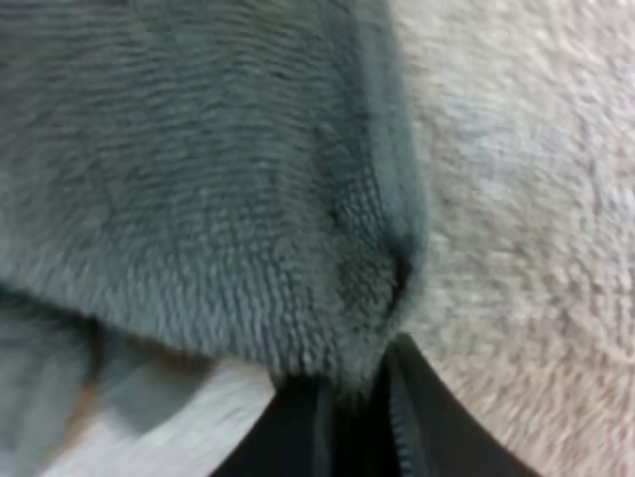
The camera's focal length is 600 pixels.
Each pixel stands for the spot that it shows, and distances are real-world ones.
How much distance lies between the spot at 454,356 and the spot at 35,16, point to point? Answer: 4.4 inches
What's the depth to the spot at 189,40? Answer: 4.7 inches
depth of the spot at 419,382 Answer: 3.4 inches
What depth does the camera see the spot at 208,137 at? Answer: 4.8 inches
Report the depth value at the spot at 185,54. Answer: 4.7 inches
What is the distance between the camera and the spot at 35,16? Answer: 4.8 inches
